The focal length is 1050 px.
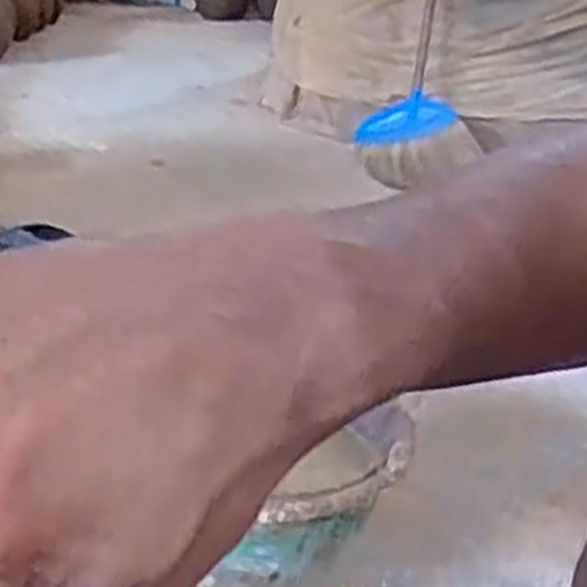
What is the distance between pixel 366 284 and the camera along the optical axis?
248mm

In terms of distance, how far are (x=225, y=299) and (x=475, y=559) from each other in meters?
0.79

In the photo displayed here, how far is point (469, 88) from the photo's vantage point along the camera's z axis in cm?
218.8

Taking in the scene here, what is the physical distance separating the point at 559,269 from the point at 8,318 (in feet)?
0.52

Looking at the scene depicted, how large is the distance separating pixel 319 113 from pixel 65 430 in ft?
7.41

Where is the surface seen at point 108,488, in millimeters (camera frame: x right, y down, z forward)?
(-34, 36, 191)

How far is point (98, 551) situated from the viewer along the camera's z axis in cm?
19.1

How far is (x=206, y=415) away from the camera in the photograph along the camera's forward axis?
21.1cm

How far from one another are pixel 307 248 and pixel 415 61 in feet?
6.83

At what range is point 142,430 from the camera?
0.20 metres

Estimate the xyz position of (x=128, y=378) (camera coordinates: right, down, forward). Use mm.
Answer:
(-32, 16, 199)

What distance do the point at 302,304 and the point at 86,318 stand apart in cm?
5.1

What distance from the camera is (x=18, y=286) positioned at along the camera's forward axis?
0.20 m

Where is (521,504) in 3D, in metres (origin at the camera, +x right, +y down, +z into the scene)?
(0.225, 0.209, 1.039)

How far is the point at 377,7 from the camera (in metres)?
2.20

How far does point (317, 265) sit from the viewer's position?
0.24m

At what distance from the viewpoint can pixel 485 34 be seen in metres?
2.12

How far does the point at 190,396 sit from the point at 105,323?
0.02m
